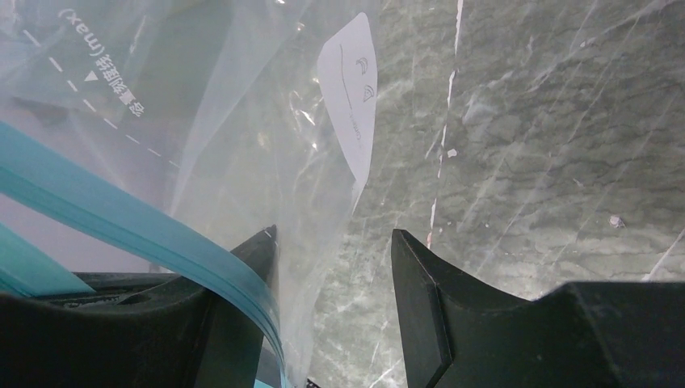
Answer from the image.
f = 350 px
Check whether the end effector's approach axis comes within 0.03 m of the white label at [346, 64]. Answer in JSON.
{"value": false}
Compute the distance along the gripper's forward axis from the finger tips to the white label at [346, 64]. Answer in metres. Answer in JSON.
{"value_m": 0.215}
